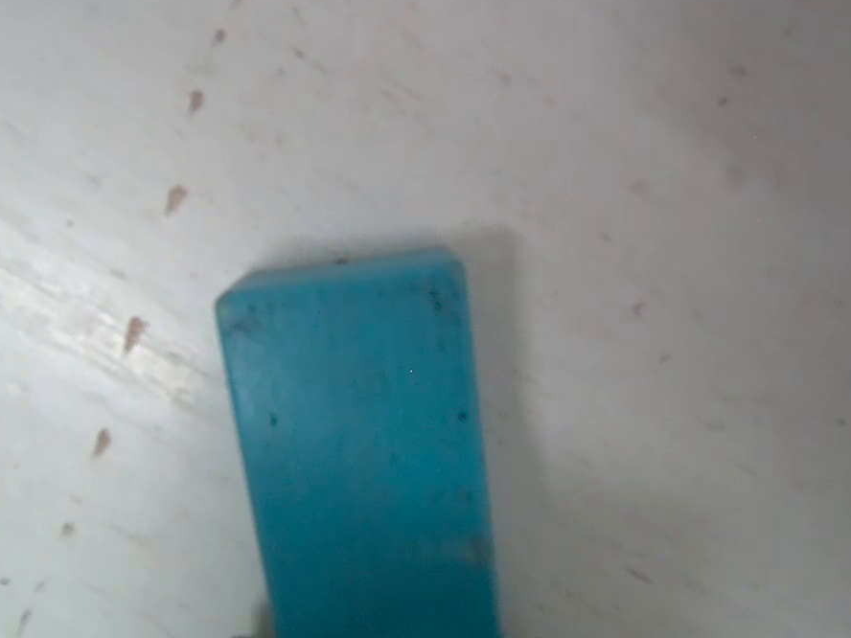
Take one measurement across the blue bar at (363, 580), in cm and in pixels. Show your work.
Physical size ~ 2.8 cm
Opposite edges: (268, 591), (494, 567)
Apparent size = sqrt((494 - 268)**2 + (591 - 567)**2) = 227 px
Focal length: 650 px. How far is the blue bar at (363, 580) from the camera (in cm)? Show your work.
Distance = focal length * physical size / apparent size = 650 * 2.8 / 227 = 8.0 cm
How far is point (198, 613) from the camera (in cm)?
9.8
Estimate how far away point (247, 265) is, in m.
0.087
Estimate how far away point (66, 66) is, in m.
0.081
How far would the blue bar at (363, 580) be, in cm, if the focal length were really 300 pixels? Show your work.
Distance = focal length * physical size / apparent size = 300 * 2.8 / 227 = 3.7 cm
